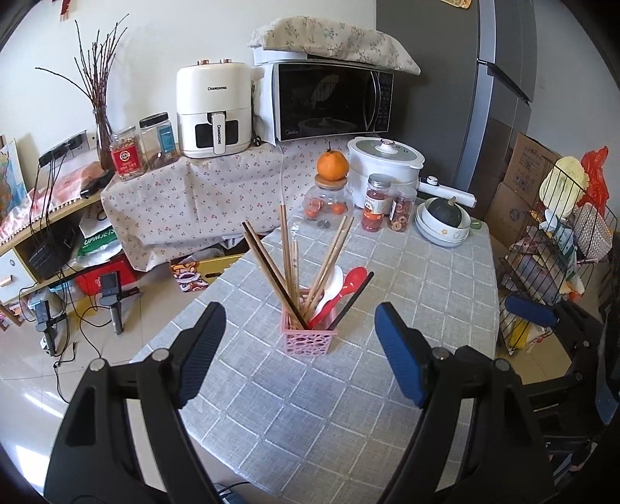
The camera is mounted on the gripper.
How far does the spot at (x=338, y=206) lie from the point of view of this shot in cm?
66.7 cm
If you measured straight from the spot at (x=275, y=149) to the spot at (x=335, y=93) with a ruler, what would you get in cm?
26.7 cm
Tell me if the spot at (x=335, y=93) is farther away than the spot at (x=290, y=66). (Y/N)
Y
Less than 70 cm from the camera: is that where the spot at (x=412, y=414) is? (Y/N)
Y
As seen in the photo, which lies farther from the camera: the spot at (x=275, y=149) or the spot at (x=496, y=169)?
the spot at (x=496, y=169)
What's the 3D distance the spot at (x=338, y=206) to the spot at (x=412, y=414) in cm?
54.9 cm
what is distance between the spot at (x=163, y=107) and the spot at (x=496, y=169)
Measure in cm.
152.5 cm
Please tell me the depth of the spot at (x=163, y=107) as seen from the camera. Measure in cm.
67.6 cm
